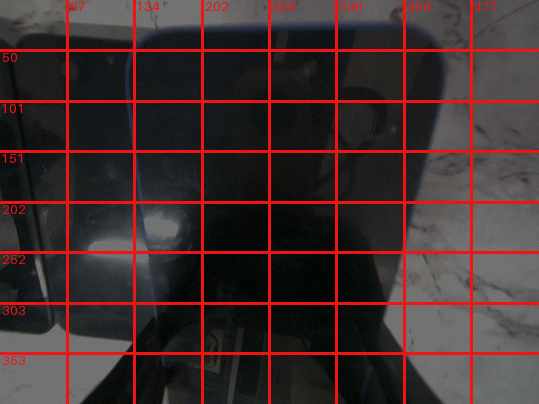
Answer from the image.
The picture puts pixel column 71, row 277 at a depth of 11.2 centimetres.
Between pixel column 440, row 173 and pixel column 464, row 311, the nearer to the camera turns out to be pixel column 440, row 173.
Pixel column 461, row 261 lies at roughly 13.8 centimetres from the camera.
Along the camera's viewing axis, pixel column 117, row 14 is 9.0 centimetres out.
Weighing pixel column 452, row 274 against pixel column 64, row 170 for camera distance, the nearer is pixel column 64, row 170.
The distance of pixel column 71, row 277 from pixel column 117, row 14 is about 12.5 centimetres.
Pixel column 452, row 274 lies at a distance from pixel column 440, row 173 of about 5.6 centimetres.
